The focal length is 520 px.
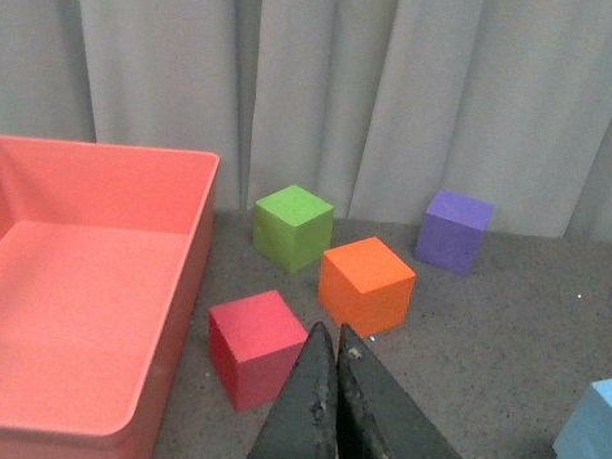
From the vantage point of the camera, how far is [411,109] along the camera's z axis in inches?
21.68

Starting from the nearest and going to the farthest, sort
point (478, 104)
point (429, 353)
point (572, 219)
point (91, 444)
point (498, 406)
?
point (91, 444), point (498, 406), point (429, 353), point (478, 104), point (572, 219)

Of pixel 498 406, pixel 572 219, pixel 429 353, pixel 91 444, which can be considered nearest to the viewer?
pixel 91 444

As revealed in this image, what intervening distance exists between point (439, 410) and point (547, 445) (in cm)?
8.1

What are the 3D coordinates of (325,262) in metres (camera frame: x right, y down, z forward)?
(0.017, 0.030, 0.474)

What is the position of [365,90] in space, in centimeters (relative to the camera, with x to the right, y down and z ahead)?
(6.4, -14.9, 56.6)

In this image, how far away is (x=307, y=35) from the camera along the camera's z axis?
51.7 cm

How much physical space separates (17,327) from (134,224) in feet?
0.555

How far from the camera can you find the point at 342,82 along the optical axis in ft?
1.842

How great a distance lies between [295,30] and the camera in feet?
1.684

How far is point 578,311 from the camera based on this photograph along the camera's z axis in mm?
536

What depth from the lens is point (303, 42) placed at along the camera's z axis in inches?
20.50

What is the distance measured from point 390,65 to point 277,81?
0.115 meters

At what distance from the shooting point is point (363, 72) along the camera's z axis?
55.7 cm

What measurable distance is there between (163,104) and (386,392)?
0.540m

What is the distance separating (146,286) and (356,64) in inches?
12.35

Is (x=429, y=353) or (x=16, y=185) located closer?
(x=429, y=353)

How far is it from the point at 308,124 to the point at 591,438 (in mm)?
394

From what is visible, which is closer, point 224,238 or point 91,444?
point 91,444

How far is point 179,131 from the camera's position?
58.3 cm

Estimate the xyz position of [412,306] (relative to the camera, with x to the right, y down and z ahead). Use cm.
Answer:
(10.5, 7.6, 51.6)

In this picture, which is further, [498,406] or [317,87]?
[317,87]

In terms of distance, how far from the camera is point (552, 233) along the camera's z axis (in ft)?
2.105
